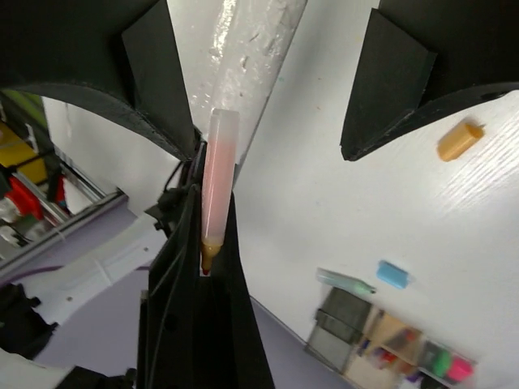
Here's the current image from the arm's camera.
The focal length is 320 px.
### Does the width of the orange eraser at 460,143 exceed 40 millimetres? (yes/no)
No

